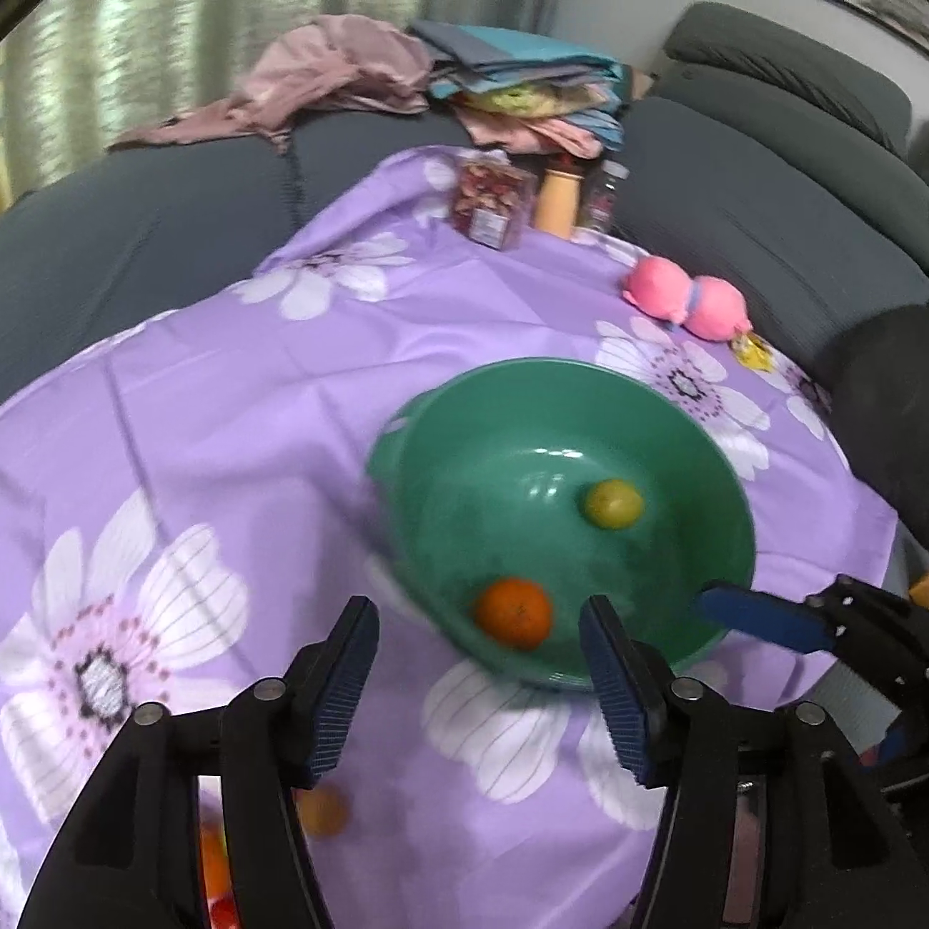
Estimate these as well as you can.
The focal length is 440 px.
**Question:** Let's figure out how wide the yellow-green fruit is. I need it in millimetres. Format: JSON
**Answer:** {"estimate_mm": 41}

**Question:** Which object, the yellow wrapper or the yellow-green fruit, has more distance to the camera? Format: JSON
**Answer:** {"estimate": "yellow wrapper"}

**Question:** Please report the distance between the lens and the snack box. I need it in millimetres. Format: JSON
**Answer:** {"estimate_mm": 495}

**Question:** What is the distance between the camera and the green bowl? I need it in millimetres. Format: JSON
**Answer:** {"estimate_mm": 297}

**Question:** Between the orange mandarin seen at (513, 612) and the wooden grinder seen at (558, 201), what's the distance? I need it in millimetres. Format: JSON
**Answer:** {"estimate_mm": 646}

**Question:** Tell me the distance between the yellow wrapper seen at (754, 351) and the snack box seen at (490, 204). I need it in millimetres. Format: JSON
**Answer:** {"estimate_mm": 426}

